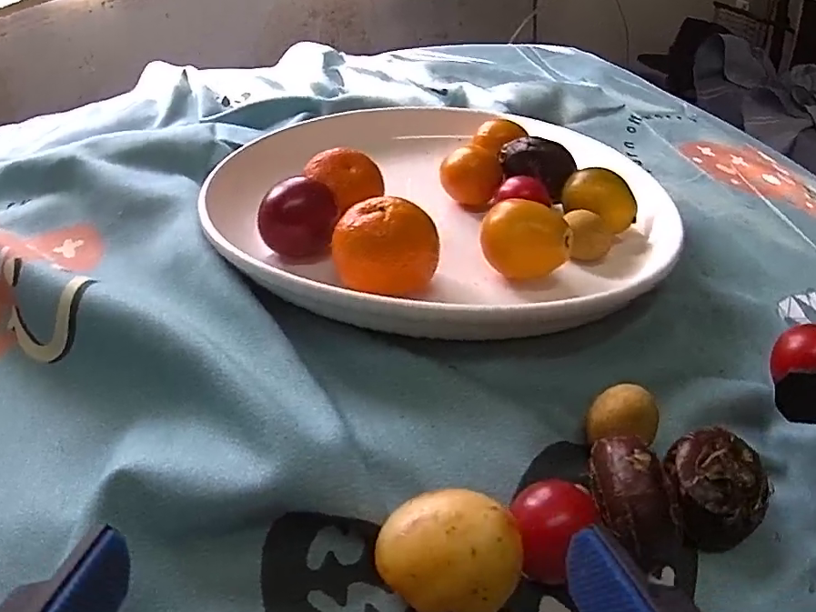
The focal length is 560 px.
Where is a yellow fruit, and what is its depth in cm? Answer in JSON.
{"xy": [449, 549], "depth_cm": 12.9}
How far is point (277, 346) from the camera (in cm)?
20.6
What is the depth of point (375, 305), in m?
0.19
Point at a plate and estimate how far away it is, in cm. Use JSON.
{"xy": [445, 307], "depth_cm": 18.7}
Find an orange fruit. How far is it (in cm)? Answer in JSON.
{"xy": [384, 242], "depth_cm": 22.0}
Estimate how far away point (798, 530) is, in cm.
14.8
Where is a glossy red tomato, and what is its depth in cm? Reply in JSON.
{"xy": [551, 508], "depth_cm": 14.4}
